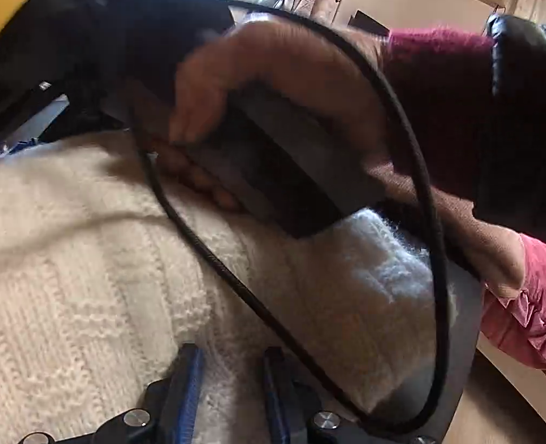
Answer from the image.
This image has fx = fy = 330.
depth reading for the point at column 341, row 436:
6 cm
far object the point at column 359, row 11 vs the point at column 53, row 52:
the point at column 359, row 11
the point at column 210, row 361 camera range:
10 cm
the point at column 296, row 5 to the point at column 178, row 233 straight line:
177 cm
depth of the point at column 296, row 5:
147 cm
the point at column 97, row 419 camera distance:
7 cm
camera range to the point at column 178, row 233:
13 cm
